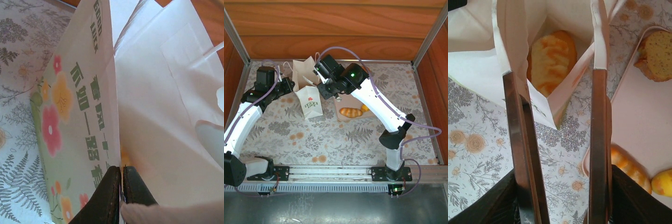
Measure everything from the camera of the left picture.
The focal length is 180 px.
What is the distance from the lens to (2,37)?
338 millimetres

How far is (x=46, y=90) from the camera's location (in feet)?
0.787

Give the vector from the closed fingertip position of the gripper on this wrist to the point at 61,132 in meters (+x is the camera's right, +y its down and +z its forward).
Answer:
(-0.059, -0.011, 0.103)

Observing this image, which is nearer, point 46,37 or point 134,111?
point 134,111

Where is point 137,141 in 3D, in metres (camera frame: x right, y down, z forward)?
(0.036, 0.041, 0.253)

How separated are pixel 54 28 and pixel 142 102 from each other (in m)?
0.285

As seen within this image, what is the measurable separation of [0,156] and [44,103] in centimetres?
11.6

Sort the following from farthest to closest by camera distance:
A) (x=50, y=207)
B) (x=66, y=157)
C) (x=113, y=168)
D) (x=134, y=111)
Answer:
1. (x=50, y=207)
2. (x=134, y=111)
3. (x=66, y=157)
4. (x=113, y=168)

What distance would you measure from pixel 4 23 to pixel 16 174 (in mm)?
278

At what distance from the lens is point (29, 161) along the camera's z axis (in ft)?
0.979

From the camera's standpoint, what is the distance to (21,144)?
0.301 m

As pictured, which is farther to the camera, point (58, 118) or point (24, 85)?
point (24, 85)

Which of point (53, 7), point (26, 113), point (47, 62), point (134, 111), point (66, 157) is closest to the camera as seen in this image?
point (66, 157)

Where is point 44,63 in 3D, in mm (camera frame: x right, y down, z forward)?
(-133, -96, 364)

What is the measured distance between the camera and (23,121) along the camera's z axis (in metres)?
0.313

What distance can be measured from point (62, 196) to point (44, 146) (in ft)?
0.270

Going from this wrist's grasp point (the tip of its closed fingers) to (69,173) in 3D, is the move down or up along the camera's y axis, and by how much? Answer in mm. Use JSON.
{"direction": "down", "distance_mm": 31}

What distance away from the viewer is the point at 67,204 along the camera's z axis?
0.690 ft

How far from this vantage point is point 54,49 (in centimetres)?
38.5

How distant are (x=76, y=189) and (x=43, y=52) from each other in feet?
0.963

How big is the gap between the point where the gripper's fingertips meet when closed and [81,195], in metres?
0.094

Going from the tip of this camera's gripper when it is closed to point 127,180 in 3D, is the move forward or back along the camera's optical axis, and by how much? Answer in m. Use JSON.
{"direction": "back", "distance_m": 0.022}

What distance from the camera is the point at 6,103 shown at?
1.008ft

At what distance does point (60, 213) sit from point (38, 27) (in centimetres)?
35.2

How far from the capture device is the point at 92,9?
12.1cm

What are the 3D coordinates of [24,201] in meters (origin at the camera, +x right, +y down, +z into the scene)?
(-0.133, 0.136, 0.278)

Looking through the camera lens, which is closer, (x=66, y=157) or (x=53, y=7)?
(x=66, y=157)
